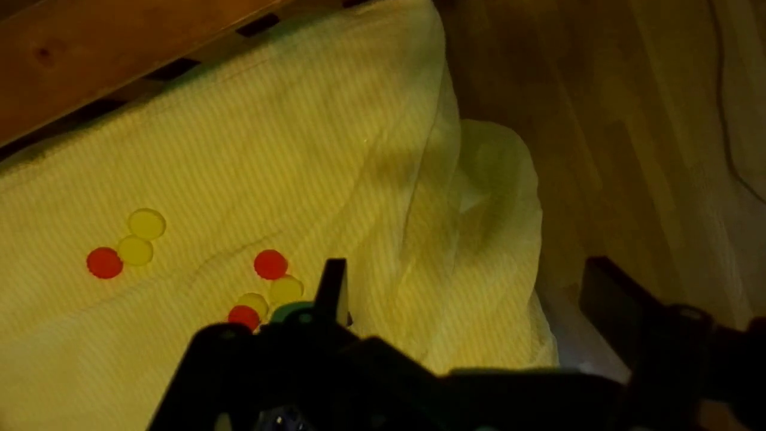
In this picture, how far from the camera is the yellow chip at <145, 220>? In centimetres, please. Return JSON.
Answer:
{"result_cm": 41.9}
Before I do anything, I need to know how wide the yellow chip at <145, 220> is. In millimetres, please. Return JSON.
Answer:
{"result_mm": 33}
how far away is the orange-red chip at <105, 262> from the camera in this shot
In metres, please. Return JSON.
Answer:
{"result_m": 0.430}
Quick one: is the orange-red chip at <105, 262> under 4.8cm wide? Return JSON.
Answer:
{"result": true}
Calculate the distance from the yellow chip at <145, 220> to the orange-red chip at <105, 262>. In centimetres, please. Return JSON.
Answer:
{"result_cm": 6.2}
